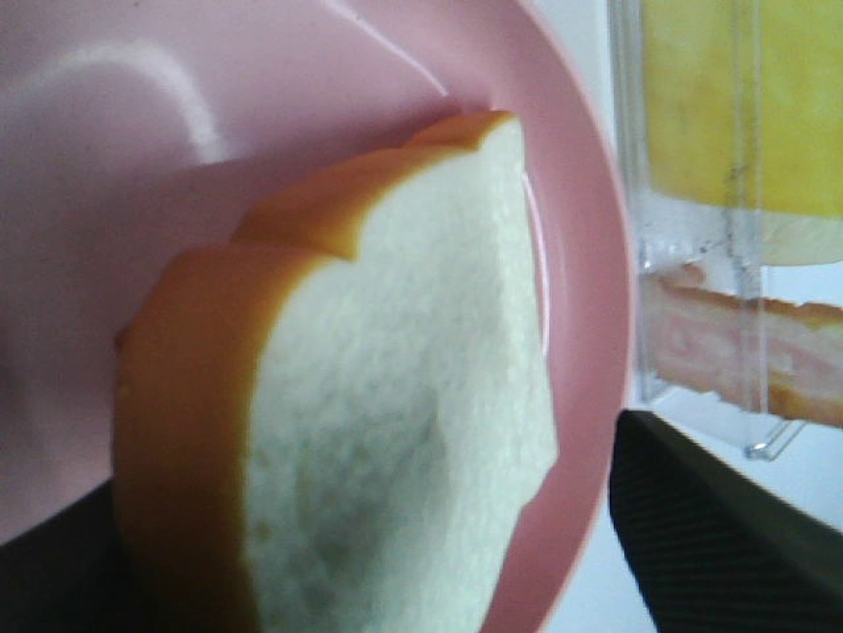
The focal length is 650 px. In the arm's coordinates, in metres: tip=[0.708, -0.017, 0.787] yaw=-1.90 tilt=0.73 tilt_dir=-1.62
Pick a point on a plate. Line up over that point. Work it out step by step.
Plate: at (153, 115)
Spot straight below the gripper: (281, 387)
Gap right in the image: about -0.027 m
Gap up in the image: about 0.063 m
Image right, in the arm's axes = (cos(yaw), sin(yaw)) = (cos(-1.90), sin(-1.90)) = (-0.323, -0.946)
Image up, in the arm's axes = (-sin(yaw), cos(yaw)) = (0.946, -0.323)
Move = gap right * image right + gap up * image up = -0.027 * (-0.323, -0.946) + 0.063 * (0.946, -0.323) = (0.068, 0.005) m
Goal = tip + move = (0.708, -0.017) + (0.068, 0.005) = (0.776, -0.012) m
Length of the move = sqrt(0.068^2 + 0.005^2) = 0.068 m
Lined up before moving (within 0.02 m)? 0.068 >= 0.02, so no
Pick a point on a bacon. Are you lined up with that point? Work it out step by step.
Bacon: at (768, 355)
Spot straight below the gripper: (281, 387)
Gap right in the image: about 0.161 m
Gap up in the image: about -0.007 m (as if seen from straight overhead; perspective puts the point's pixel above the landing spot)
Image right, in the arm's axes = (cos(yaw), sin(yaw)) = (cos(-1.90), sin(-1.90)) = (-0.323, -0.946)
Image up, in the arm's axes = (-sin(yaw), cos(yaw)) = (0.946, -0.323)
Move = gap right * image right + gap up * image up = 0.161 * (-0.323, -0.946) + (-0.007) * (0.946, -0.323) = (-0.059, -0.150) m
Goal = tip + move = (0.708, -0.017) + (-0.059, -0.150) = (0.649, -0.167) m
Length of the move = sqrt((-0.059)^2 + (-0.150)^2) = 0.161 m
Lined up (within 0.02 m)? 0.161 >= 0.02, so no
